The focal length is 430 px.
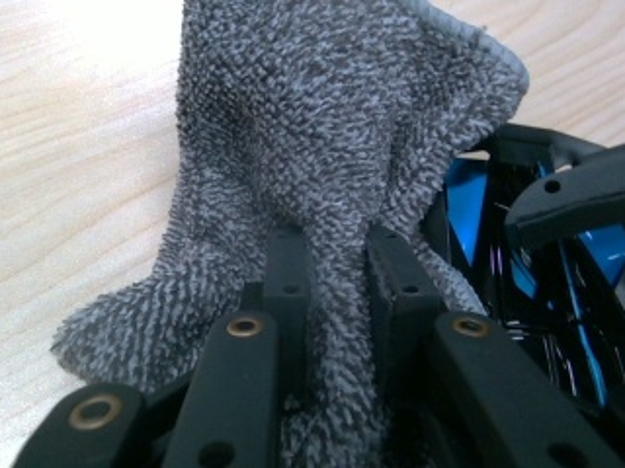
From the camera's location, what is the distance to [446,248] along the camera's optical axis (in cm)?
9.9

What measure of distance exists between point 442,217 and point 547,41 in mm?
161

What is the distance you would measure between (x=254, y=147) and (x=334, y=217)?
2.4cm

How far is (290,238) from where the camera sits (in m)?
0.09

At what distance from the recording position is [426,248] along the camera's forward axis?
0.318ft

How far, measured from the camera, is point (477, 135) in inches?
3.80

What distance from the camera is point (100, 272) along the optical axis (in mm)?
117

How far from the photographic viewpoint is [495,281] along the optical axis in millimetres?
107

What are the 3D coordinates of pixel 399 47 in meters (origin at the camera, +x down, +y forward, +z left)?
(-0.041, 0.094, -0.019)

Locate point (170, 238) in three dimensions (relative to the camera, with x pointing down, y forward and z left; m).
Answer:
(0.001, 0.104, 0.035)

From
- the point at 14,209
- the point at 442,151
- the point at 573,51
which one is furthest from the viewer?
the point at 573,51

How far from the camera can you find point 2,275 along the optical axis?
11.1 centimetres

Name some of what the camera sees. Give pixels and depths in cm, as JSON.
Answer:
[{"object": "car", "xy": [583, 293], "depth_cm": 10.9}, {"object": "bunched grey terry cloth", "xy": [338, 125], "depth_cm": 8.6}]

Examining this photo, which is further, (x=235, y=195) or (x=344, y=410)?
(x=235, y=195)

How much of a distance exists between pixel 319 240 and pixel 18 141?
109 mm

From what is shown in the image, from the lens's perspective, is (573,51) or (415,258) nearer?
(415,258)

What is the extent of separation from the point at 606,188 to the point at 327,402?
71mm

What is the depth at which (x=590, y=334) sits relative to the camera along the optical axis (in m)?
0.10
